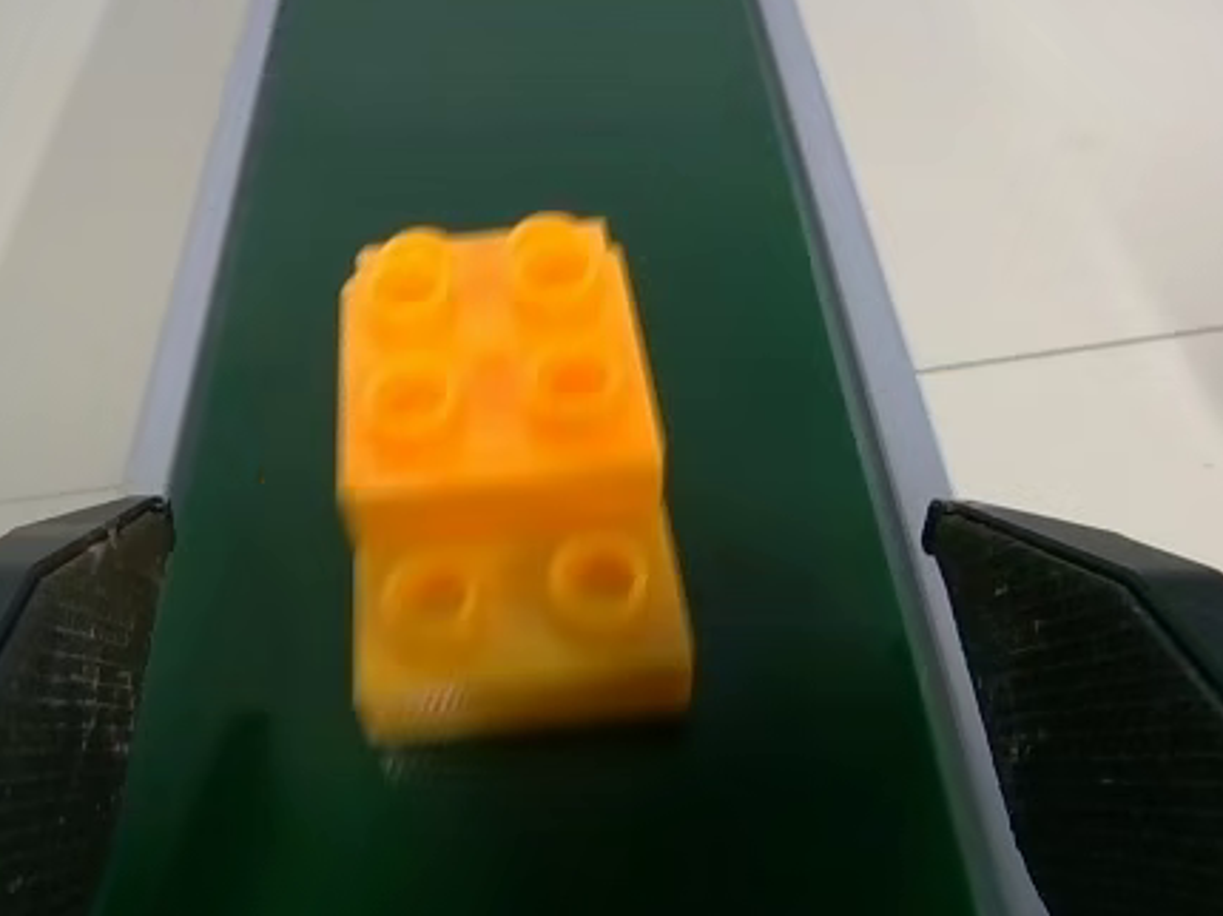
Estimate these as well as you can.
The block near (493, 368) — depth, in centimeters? 10.9 cm
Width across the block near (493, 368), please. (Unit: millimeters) 29 mm
